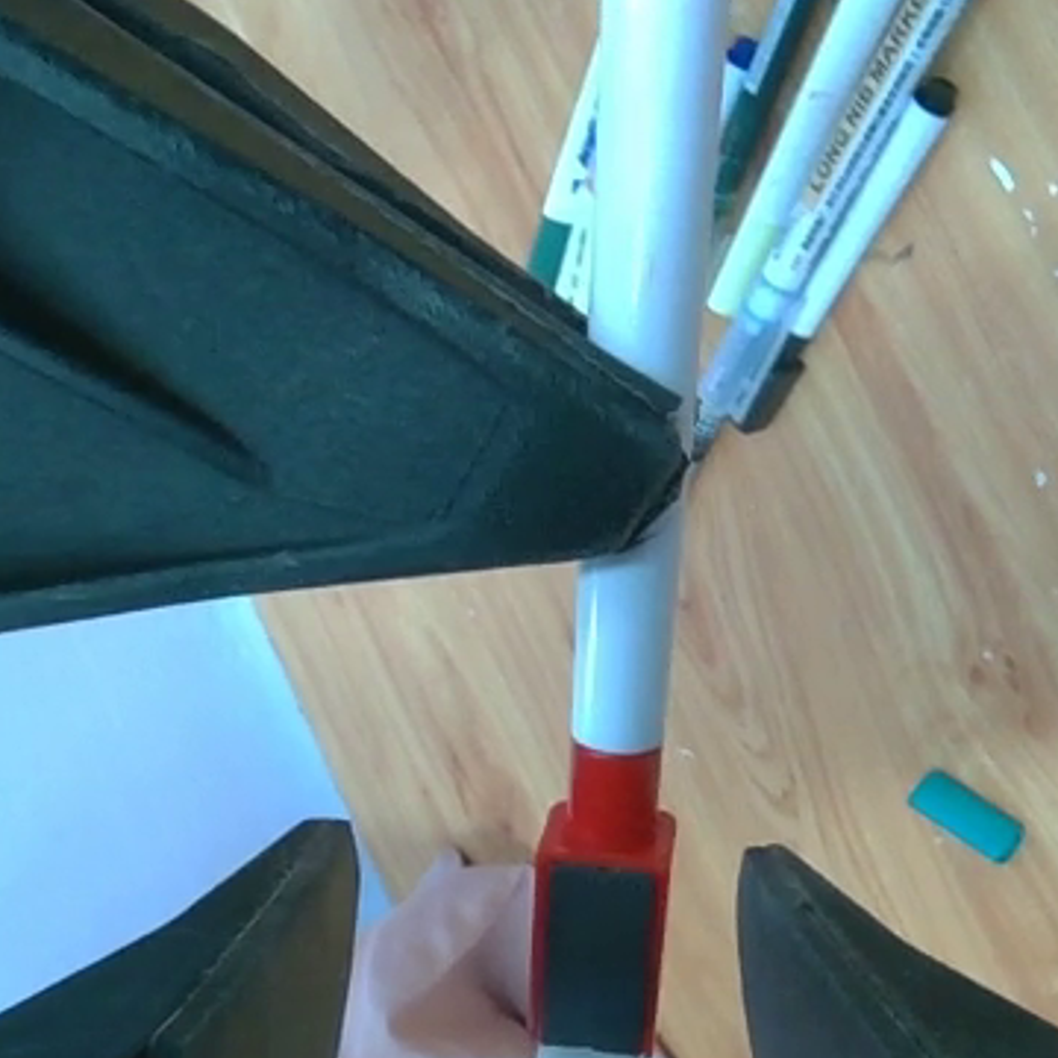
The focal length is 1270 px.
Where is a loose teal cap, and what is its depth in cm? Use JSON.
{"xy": [968, 815], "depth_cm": 34.8}
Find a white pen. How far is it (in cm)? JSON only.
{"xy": [639, 568], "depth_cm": 11.1}
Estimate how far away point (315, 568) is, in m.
0.109
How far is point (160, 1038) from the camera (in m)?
0.084
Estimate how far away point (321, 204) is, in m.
0.096
